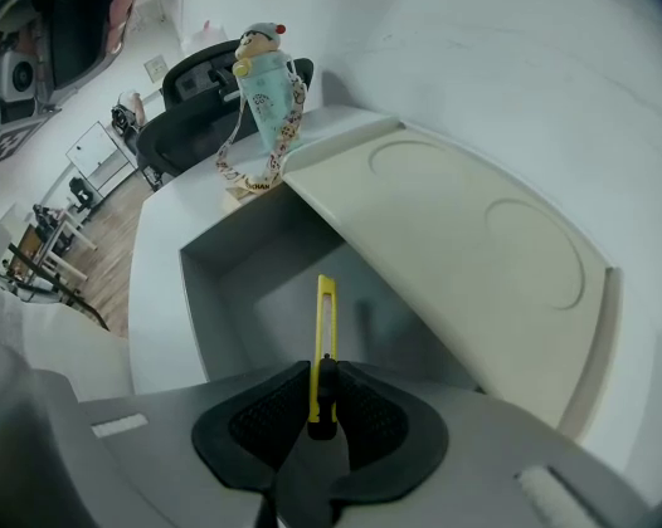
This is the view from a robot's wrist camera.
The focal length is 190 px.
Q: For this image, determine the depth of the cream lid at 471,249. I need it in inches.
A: 3.5 in
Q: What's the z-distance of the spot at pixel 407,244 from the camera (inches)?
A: 3.7 in
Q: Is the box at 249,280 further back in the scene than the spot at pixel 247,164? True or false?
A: false
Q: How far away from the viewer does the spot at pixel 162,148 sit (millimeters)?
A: 310 mm
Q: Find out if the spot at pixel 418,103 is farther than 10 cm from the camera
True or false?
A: true
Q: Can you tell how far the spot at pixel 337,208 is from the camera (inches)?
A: 4.5 in
